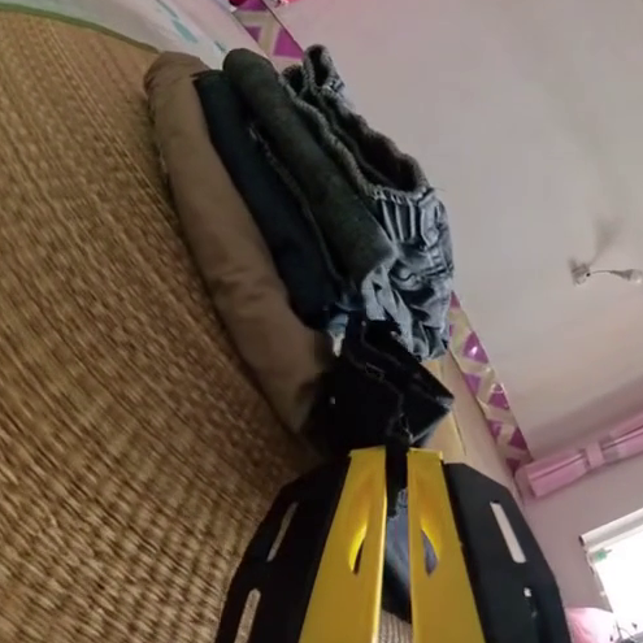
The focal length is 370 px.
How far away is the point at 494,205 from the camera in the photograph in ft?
6.286

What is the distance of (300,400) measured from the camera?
10.32 inches

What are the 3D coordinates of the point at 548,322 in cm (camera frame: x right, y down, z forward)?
(141.2, -7.1, 205.9)

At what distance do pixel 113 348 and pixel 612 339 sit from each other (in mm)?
2733

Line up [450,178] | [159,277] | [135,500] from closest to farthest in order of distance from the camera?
[135,500], [159,277], [450,178]

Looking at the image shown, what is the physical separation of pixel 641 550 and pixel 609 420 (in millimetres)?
1056

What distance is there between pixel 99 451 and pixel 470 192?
6.997 ft

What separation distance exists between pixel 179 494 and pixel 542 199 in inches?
89.44

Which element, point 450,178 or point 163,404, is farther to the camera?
point 450,178

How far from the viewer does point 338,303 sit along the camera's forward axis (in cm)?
27.0

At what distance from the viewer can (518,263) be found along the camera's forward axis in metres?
1.983

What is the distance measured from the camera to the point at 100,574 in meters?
0.106

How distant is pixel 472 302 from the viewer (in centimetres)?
209.8

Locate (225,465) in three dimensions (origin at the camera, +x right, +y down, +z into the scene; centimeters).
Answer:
(-5.8, 7.9, 20.0)

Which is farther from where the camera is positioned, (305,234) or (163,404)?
(305,234)

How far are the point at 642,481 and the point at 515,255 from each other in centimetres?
177.5

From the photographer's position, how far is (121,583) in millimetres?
109

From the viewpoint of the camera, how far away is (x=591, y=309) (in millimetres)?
1976

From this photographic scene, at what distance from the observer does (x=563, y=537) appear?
175.4 centimetres

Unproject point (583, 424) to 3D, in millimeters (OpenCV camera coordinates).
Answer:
(1981, 664, 2226)

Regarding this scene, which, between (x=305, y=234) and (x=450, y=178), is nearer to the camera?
(x=305, y=234)

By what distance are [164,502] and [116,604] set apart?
55 millimetres

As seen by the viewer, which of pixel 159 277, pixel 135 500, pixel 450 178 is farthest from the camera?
pixel 450 178
